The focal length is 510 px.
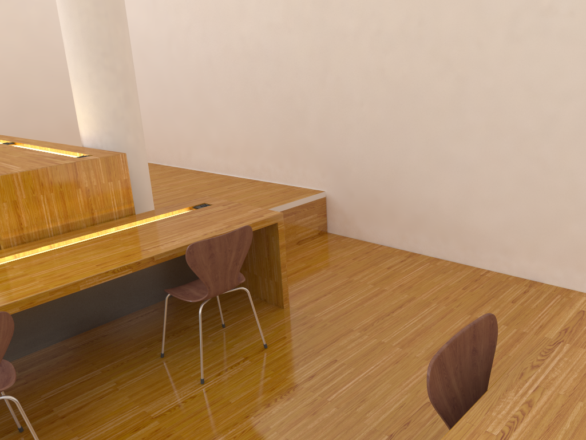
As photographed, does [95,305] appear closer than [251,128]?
Yes

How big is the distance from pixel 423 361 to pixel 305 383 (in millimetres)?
595

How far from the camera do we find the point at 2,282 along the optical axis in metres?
2.19

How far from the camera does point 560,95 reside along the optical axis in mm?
2921

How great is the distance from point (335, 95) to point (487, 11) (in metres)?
1.32

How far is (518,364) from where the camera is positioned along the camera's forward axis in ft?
4.54

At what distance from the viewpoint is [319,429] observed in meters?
2.07

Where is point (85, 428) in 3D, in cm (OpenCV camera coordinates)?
(-88, 89, 216)

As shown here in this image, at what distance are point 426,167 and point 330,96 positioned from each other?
3.31ft

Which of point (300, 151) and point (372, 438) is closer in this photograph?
point (372, 438)

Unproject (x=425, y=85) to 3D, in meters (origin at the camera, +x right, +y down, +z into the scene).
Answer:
(0.91, -0.93, 3.50)

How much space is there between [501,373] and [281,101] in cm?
299

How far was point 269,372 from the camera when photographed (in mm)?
2476

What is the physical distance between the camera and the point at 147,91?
606 cm

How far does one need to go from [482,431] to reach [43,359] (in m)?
2.38

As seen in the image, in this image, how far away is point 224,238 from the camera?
7.74 feet

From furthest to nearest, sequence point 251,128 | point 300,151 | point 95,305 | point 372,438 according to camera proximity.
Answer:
point 251,128 > point 300,151 > point 95,305 > point 372,438

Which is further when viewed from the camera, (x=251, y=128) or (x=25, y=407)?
(x=251, y=128)

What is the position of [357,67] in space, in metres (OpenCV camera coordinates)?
(0.49, -1.16, 3.86)

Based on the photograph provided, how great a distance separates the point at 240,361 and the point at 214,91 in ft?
10.9

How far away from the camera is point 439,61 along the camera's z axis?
3.39m

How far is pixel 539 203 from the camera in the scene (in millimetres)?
3154

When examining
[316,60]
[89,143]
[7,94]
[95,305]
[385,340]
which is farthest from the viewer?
[7,94]
